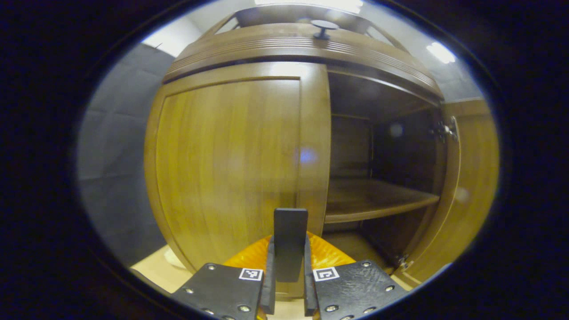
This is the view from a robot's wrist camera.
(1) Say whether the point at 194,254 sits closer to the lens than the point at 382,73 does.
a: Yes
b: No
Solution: b: No
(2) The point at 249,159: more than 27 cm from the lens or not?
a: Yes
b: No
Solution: b: No
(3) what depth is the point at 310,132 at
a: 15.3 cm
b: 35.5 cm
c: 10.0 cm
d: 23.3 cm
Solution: a: 15.3 cm
